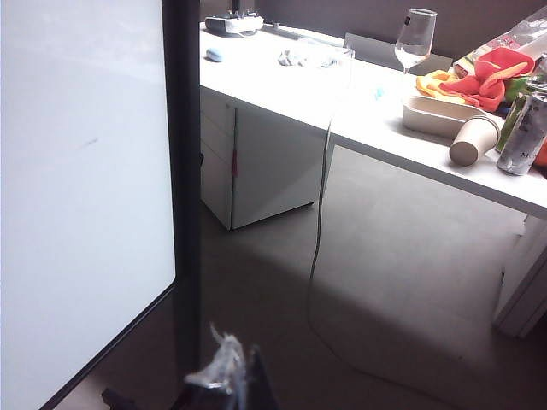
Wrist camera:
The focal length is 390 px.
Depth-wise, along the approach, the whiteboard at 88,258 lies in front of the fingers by 9.5 inches.
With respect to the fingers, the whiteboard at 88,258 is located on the left.
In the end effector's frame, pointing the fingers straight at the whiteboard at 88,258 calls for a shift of 7.1 inches left and 5.9 inches down.
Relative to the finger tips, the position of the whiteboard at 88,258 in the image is higher.
